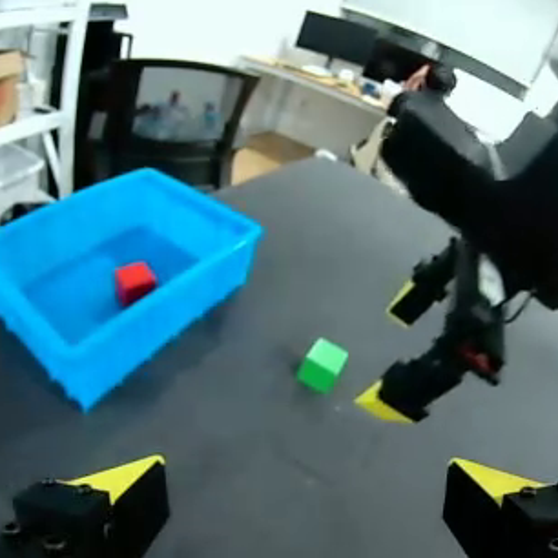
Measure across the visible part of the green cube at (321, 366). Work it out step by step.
Real size ≈ 4.1 cm
Opposite edges: (310, 387), (333, 345)
Size in pixels = √((333 - 310)² + (387 - 345)²) = 48 px
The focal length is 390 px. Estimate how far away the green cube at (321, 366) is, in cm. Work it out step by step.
Distance = focal length × real size / size in pixels = 390 × 4.1 / 48 = 33.3 cm
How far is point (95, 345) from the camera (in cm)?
21.5
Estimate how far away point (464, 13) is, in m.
2.12
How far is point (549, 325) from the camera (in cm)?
59.2
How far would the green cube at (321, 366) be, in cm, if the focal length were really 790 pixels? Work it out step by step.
Distance = focal length × real size / size in pixels = 790 × 4.1 / 48 = 67.5 cm
